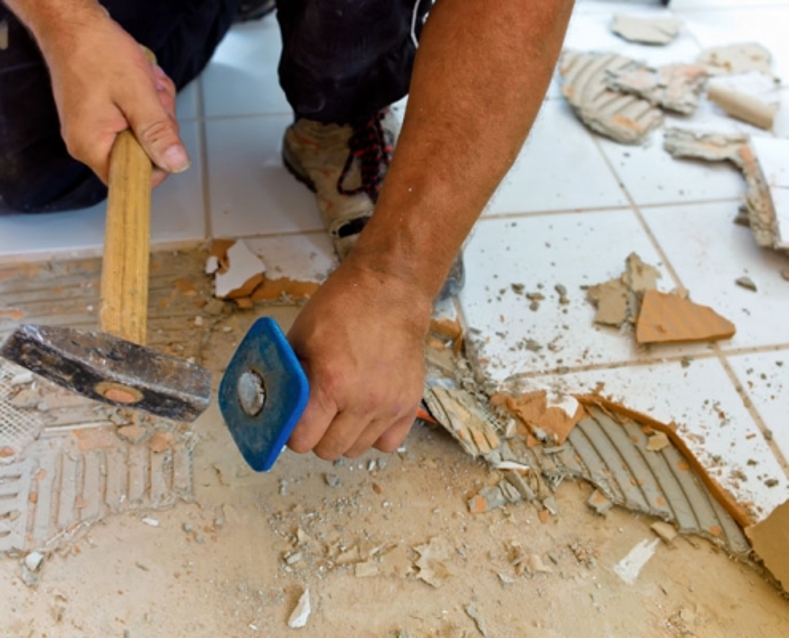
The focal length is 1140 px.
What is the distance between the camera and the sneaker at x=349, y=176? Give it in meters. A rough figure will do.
The depth is 1.16 meters.

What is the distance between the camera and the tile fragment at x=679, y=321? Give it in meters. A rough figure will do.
The depth is 1.10 meters.

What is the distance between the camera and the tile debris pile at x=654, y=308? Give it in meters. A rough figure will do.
The depth is 1.10 meters.

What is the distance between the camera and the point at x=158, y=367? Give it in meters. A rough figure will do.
The depth is 0.84 meters.

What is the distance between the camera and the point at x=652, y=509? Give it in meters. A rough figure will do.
The depth is 0.98 meters.

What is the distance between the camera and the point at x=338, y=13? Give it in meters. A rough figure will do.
The depth is 1.02 meters.

